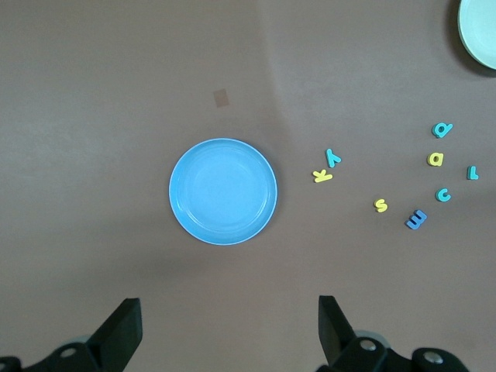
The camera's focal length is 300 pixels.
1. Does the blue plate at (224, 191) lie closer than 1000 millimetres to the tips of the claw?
Yes.
